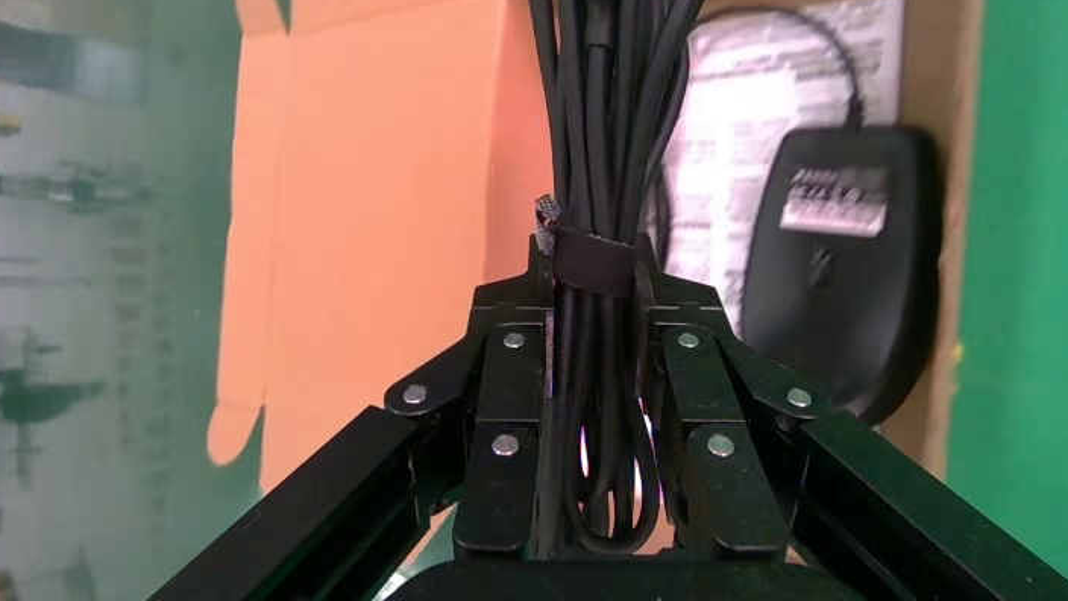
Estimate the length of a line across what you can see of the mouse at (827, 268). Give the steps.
True span ≈ 6.2 cm
Opposite edges: (748, 261), (937, 278)
Span in pixels = √((937 − 748)² + (278 − 261)²) = 190 px
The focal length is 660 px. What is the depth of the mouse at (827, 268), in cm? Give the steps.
Depth = focal length × true span ÷ span in pixels = 660 × 6.2 ÷ 190 = 21.5 cm
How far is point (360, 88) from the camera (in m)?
0.401
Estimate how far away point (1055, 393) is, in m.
0.195
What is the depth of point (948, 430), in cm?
21.3
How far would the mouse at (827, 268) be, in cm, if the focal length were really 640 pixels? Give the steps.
Depth = focal length × true span ÷ span in pixels = 640 × 6.2 ÷ 190 = 20.9 cm
